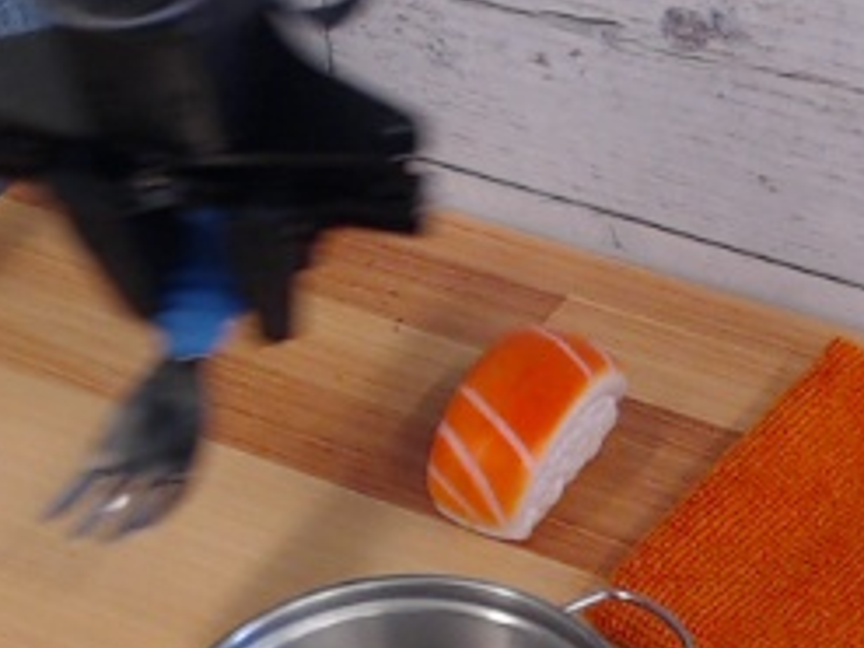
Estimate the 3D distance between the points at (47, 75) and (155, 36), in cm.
4.6
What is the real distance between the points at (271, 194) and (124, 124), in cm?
3.3
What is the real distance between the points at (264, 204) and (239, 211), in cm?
0.6
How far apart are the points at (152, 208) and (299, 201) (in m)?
0.05
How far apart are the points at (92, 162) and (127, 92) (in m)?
0.03
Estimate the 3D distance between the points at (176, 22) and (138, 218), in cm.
8.5
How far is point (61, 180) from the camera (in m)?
0.44
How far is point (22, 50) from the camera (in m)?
0.44
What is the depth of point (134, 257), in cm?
46.8
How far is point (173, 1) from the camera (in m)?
0.39
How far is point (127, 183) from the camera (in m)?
0.45
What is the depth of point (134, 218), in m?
0.47
